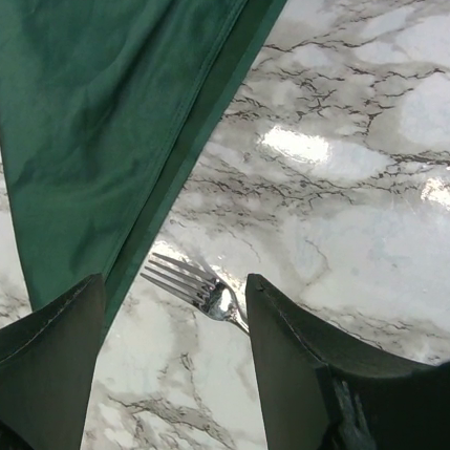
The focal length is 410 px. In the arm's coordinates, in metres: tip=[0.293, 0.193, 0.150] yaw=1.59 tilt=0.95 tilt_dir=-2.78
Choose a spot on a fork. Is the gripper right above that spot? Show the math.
Fork: at (193, 285)
Where the gripper would land: (268, 258)
Error right in the picture ≈ -0.054 m
Error up in the picture ≈ -0.020 m
Picture right, in the arm's axes = (cos(yaw), sin(yaw)) = (cos(1.59), sin(1.59)) = (-0.019, 1.000)
Picture up, in the arm's axes = (-sin(yaw), cos(yaw)) = (-1.000, -0.019)
Move = error right × picture right + error up × picture up = -0.054 × (-0.019, 1.000) + (-0.020) × (-1.000, -0.019) = (0.021, -0.054) m
Goal = tip + move = (0.293, 0.193) + (0.021, -0.054) = (0.314, 0.139) m
Length of the move = √(0.021² + (-0.054)²) = 0.058 m
Lined up (within 0.02 m)? 0.058 ≥ 0.02, so no
